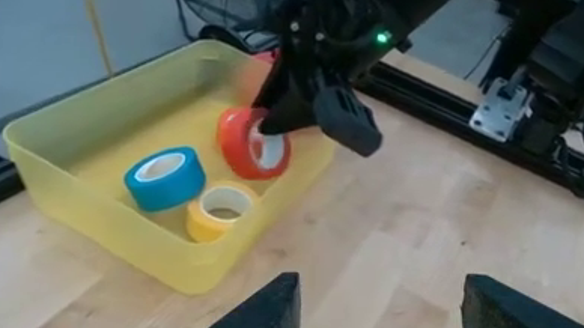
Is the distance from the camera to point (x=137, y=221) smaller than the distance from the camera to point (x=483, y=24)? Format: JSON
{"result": true}
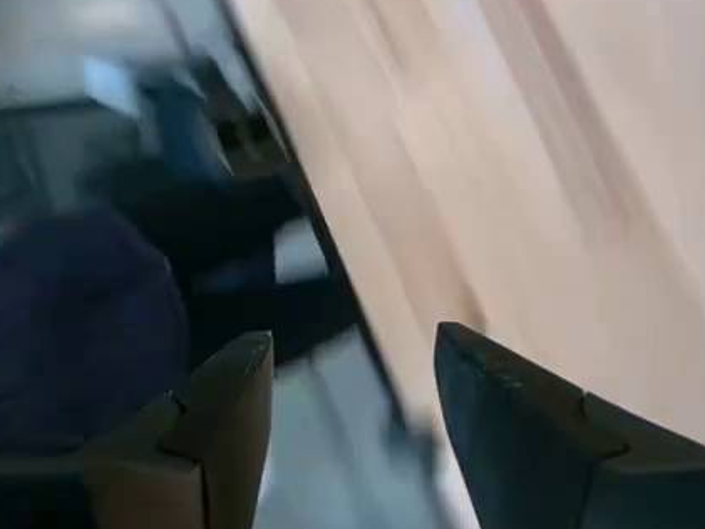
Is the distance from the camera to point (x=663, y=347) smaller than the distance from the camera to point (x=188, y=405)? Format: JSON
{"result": false}
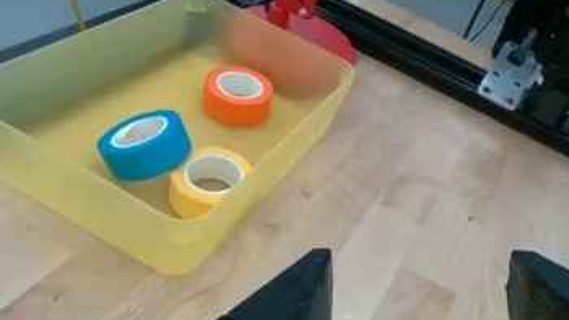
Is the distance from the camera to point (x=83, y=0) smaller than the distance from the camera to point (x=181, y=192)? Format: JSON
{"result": false}
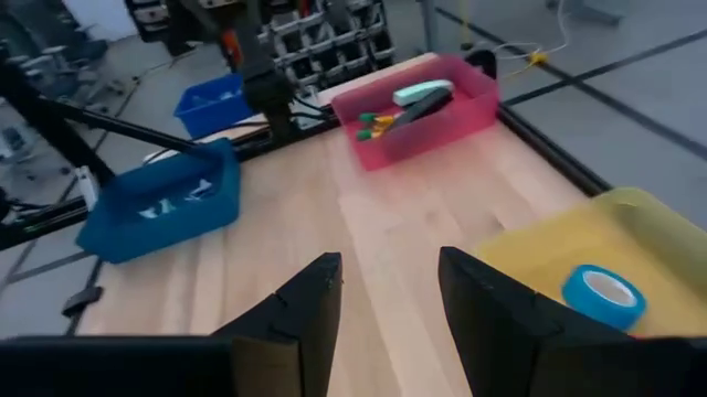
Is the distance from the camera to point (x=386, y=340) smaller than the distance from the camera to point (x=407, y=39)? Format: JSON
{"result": true}
